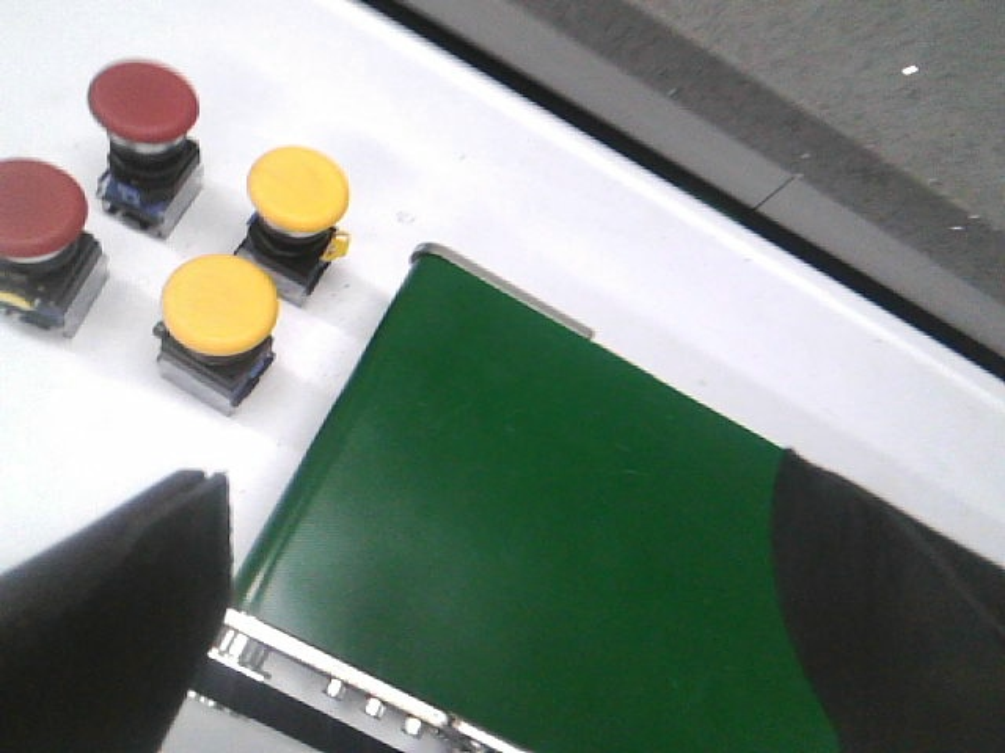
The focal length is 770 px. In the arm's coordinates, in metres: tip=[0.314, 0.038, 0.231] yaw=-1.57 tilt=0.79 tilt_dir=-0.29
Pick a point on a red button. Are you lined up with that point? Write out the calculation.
Red button: at (142, 101)
Going straight down, the gripper lands at: (349, 615)
Offset right in the image ≈ -0.094 m
Offset up in the image ≈ 0.175 m
Image right, in the arm's axes = (cos(yaw), sin(yaw)) = (cos(-1.57), sin(-1.57)) = (0.001, -1.000)
Image up, in the arm's axes = (-sin(yaw), cos(yaw)) = (1.000, 0.001)
Move = offset right × image right + offset up × image up = -0.094 × (0.001, -1.000) + 0.175 × (1.000, 0.001) = (0.175, 0.094) m
Target = tip + move = (0.314, 0.038) + (0.175, 0.094) = (0.489, 0.132) m
Length of the move = √(0.175² + 0.094²) = 0.199 m
Lined up (within 0.02 m)? 0.199 ≥ 0.02, so no
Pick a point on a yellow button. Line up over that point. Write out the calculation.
Yellow button: at (217, 298)
Going straight down, the gripper lands at: (349, 615)
Offset right in the image ≈ -0.057 m
Offset up in the image ≈ 0.101 m
Image right, in the arm's axes = (cos(yaw), sin(yaw)) = (cos(-1.57), sin(-1.57)) = (0.001, -1.000)
Image up, in the arm's axes = (-sin(yaw), cos(yaw)) = (1.000, 0.001)
Move = offset right × image right + offset up × image up = -0.057 × (0.001, -1.000) + 0.101 × (1.000, 0.001) = (0.101, 0.057) m
Target = tip + move = (0.314, 0.038) + (0.101, 0.057) = (0.415, 0.095) m
Length of the move = √(0.101² + 0.057²) = 0.116 m
Lined up before the move (within 0.02 m)? 0.116 ≥ 0.02, so no
